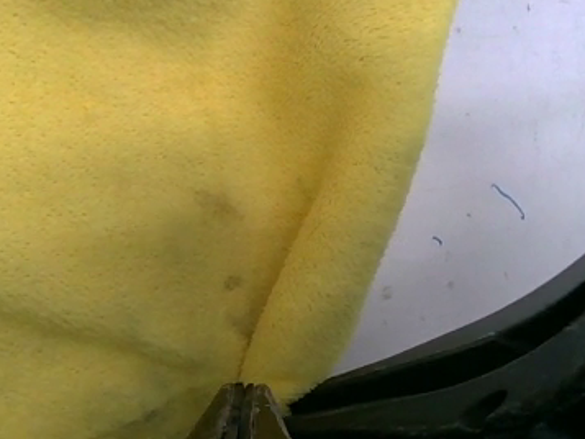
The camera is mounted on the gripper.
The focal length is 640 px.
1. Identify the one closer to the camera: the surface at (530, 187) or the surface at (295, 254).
The surface at (295, 254).
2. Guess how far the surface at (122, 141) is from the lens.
147 mm.
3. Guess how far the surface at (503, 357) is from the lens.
125 mm.
